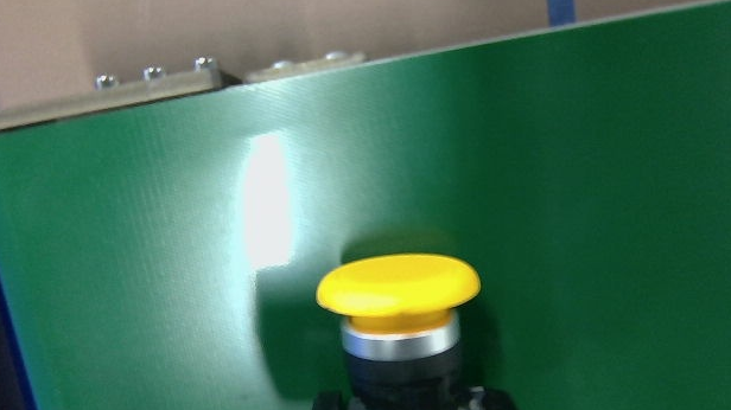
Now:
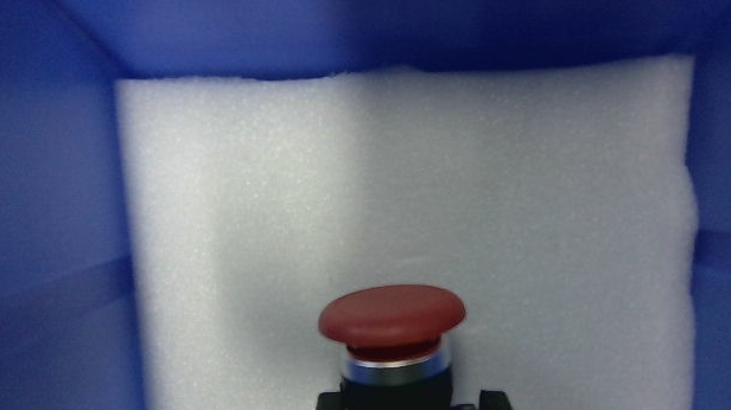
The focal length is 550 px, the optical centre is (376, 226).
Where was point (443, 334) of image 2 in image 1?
moved
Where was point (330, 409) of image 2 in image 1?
on the gripper
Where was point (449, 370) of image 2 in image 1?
moved
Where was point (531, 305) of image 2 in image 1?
out of view
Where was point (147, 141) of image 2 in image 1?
out of view
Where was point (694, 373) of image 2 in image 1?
out of view
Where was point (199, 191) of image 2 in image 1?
out of view
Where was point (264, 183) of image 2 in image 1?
out of view
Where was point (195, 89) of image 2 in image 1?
out of view
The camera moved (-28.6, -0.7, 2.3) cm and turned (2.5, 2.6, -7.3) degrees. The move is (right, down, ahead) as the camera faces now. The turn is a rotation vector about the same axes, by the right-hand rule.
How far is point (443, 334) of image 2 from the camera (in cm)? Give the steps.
In image 1: it moved, so can't triangulate
Depth by eye ≈ 14.9 cm
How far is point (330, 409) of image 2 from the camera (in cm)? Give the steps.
In image 1: it moves with the camera, so can't triangulate
Depth by eye ≈ 14.4 cm
